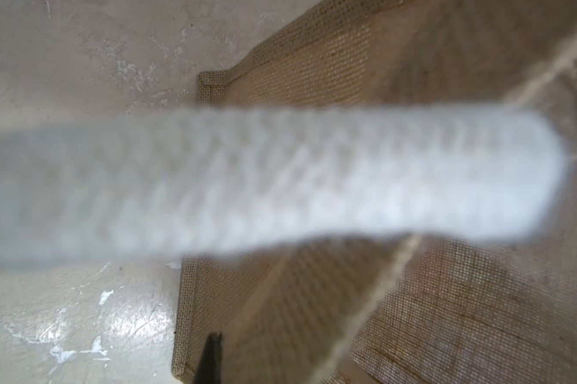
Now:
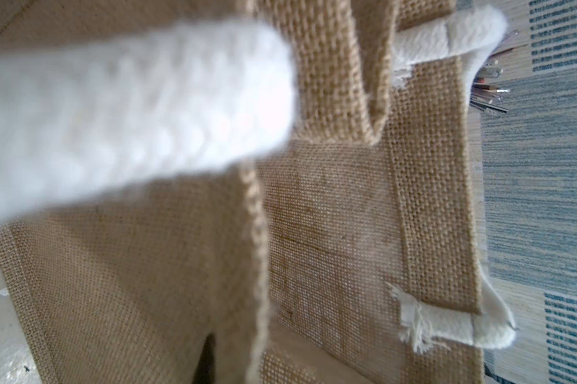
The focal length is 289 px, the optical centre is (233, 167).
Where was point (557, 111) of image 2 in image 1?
out of view
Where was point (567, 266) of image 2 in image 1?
out of view
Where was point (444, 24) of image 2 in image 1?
out of view
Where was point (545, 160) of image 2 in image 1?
out of view
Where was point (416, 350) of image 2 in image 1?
out of view
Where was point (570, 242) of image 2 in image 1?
out of view
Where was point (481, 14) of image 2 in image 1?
out of view
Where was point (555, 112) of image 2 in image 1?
out of view
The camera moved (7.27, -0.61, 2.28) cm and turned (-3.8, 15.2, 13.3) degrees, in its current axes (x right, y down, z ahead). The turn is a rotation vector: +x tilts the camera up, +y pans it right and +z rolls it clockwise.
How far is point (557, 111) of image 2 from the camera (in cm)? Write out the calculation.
Same point in image 1: out of view, so can't triangulate
Estimated depth ≈ 53.5 cm
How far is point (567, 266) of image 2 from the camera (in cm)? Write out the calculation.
Same point in image 1: out of view, so can't triangulate
Estimated depth ≈ 52.4 cm
